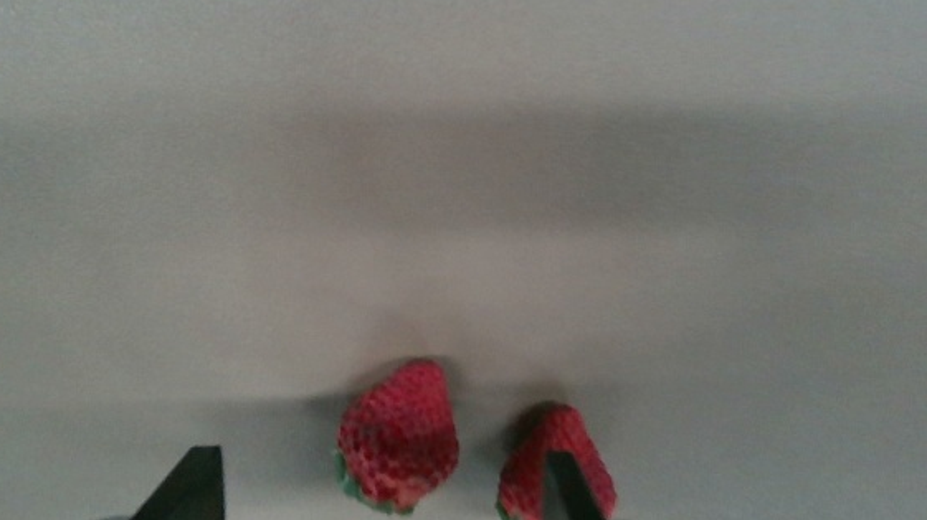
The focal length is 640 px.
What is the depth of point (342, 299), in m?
0.175
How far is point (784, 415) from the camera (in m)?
0.193
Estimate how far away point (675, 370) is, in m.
0.186
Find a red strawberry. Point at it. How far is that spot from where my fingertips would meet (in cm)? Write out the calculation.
Where the fingertips would meet: pixel (388, 471), depth ≈ 16.4 cm
Red strawberry: pixel (399, 446), depth ≈ 16.7 cm
Ahead = object depth - fingertip depth = 16.7 - 16.4 = 0.3 cm
Right of the fingertips ≈ 0.3 cm
Down from the fingertips ≈ -0.5 cm
Distance = √(ahead² + right² + down²) = √(0.3² + 0.3² + (-0.5)²) = 0.7 cm
